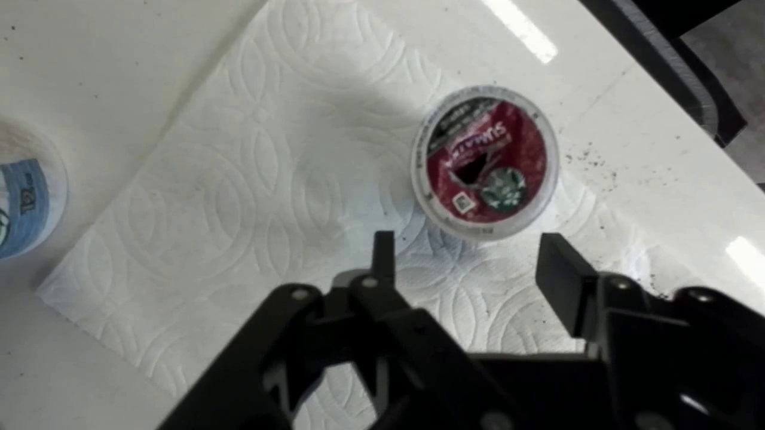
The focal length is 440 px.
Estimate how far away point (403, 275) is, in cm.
18.9
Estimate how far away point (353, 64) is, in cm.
18.8
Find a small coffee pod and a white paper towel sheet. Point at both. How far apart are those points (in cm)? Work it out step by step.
Small coffee pod: at (508, 134), depth ≈ 14.7 cm
White paper towel sheet: at (239, 197), depth ≈ 18.7 cm
Difference across the image ≈ 10.5 cm
Depth difference = 18.7 - 14.7 = 4.0 cm
Total distance = √(difference across the image² + depth difference²) = √(10.5² + 4.0²) = 11.2 cm
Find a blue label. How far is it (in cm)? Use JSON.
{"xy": [27, 202], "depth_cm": 16.0}
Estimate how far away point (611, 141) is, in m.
0.192
